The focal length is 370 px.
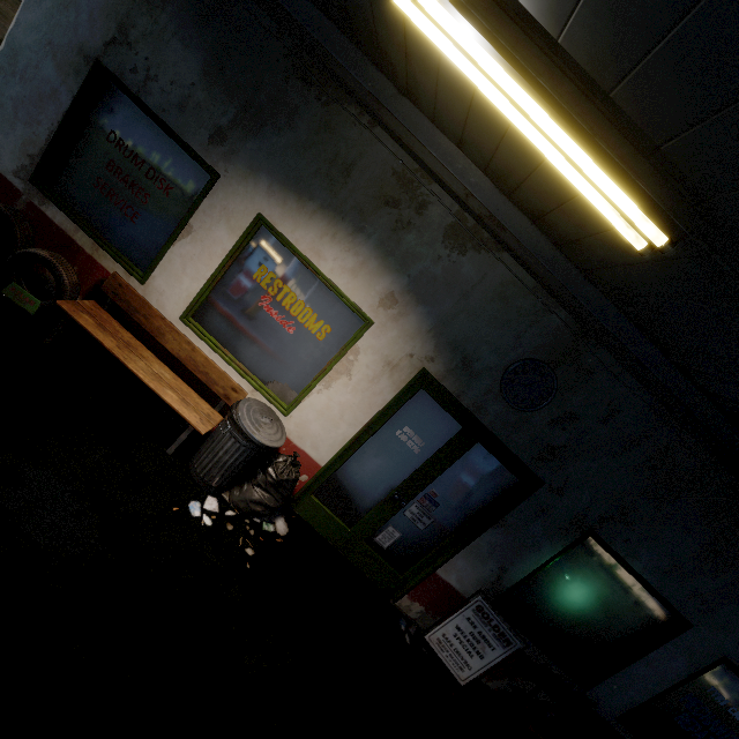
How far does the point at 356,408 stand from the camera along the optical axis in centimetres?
437

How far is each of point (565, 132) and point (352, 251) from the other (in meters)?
2.42

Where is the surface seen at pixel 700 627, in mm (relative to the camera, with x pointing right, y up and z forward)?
(3934, -3069, 4395)

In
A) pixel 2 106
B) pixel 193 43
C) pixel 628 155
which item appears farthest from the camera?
pixel 2 106

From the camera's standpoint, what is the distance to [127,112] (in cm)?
405

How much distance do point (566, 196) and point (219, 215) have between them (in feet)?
11.2

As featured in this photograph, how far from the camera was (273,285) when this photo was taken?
4242 millimetres

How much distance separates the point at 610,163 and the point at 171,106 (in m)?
4.29

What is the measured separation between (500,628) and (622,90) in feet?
16.4

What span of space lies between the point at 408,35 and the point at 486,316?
8.05 feet

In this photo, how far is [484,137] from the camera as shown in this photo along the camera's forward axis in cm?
291

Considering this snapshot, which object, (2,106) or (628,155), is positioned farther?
(2,106)

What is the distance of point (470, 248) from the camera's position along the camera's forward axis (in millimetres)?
3844

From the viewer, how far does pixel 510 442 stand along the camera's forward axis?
4.22 m

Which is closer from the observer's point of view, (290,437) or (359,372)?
(359,372)

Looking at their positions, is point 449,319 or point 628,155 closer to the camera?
point 628,155

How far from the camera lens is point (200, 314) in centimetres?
443

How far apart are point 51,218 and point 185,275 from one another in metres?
1.75

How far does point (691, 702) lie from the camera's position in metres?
4.67

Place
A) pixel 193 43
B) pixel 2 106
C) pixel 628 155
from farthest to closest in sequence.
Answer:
pixel 2 106, pixel 193 43, pixel 628 155

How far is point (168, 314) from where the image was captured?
14.5 ft

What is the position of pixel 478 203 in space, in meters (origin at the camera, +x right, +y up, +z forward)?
(1.04, 1.58, 3.52)

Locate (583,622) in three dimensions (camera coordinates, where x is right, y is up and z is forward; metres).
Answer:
(2.69, -3.18, 4.63)
